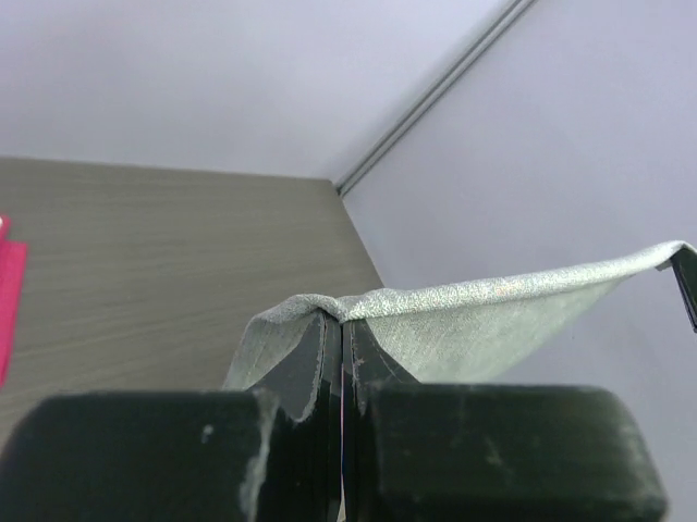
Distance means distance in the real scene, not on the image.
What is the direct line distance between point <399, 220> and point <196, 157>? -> 494 millimeters
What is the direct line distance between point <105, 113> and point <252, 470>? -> 768 millimeters
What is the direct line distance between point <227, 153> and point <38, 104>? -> 328 millimeters
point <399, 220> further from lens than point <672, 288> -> yes
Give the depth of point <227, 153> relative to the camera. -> 863 millimeters
